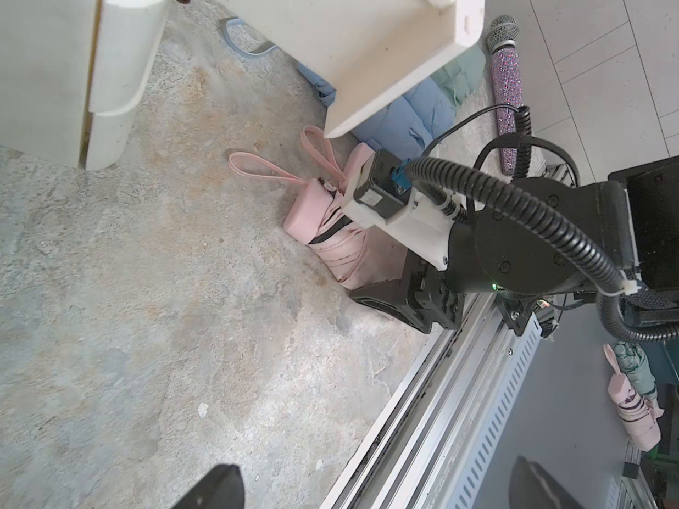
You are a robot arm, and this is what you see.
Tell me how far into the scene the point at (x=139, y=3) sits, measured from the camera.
13.7 cm
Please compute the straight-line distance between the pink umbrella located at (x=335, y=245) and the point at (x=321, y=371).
10.6 cm
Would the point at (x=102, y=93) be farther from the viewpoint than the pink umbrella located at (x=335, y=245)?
nope
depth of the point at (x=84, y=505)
22.6 cm
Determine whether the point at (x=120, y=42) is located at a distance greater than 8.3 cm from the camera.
yep
